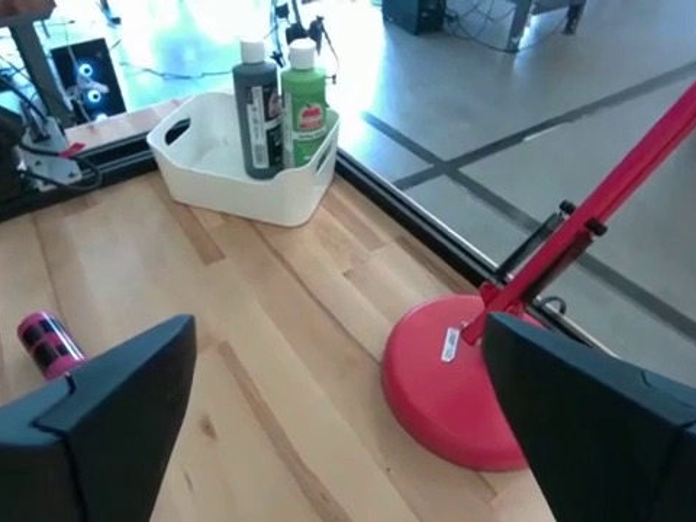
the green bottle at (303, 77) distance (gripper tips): 43 centimeters
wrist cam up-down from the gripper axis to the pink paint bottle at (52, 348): Down: 15 centimeters
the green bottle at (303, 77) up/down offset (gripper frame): Up: 6 centimeters
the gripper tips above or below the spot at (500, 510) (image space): Above
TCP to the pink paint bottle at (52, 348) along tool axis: 23 centimeters
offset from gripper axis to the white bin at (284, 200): Left: 3 centimeters, down: 6 centimeters
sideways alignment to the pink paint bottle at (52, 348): Left: 21 centimeters
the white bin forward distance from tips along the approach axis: 39 centimeters
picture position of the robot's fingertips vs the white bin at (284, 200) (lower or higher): Lower
